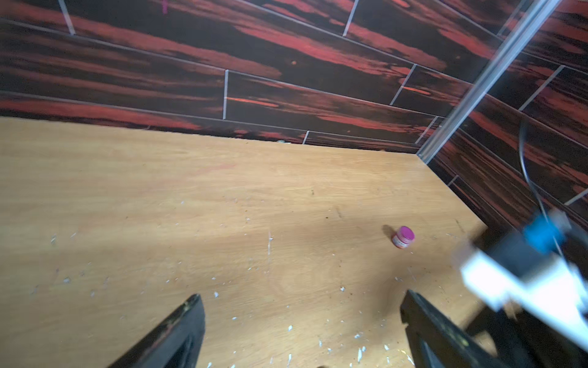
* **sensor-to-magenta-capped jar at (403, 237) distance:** 41.1cm.
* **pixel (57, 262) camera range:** 24.3cm.
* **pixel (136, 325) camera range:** 22.7cm.
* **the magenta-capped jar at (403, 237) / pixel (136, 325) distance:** 43.2cm.
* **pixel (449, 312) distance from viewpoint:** 36.3cm.
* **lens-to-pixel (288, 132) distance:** 56.3cm.
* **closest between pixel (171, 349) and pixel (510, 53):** Pixel (171, 349).
